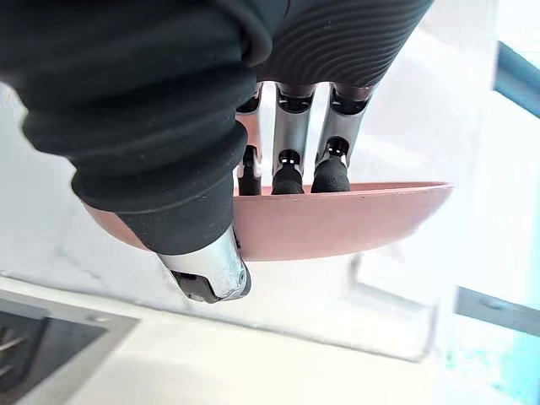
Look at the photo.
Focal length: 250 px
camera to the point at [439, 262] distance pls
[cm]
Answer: 61.5
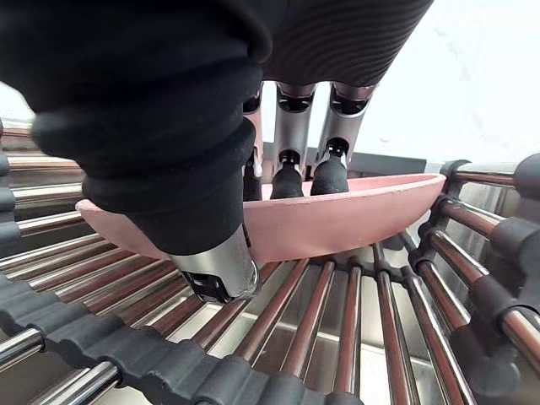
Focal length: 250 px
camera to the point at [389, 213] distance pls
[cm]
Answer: 10.5
